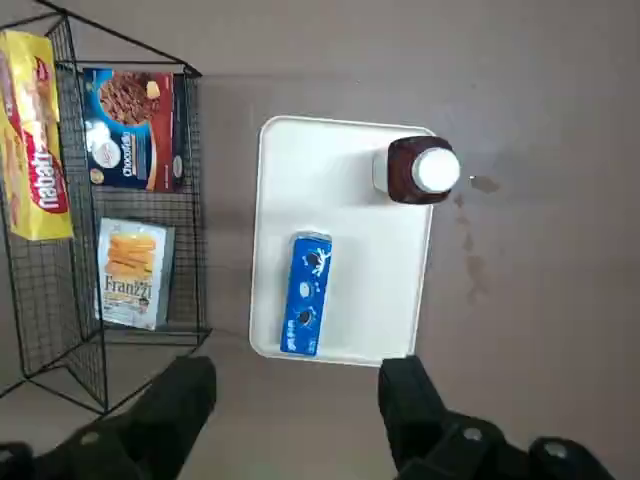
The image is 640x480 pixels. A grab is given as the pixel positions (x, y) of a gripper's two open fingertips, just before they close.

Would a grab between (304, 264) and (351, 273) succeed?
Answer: No

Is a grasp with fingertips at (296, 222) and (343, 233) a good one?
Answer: No

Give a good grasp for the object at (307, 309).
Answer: [[281, 288], [331, 295]]

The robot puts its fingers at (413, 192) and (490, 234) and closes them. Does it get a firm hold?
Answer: No

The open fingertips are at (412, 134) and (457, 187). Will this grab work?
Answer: Yes

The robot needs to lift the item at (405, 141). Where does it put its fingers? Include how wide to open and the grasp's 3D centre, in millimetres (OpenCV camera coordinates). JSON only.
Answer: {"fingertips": [[428, 132], [432, 204]], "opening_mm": 68, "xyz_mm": [101, -71, 363]}

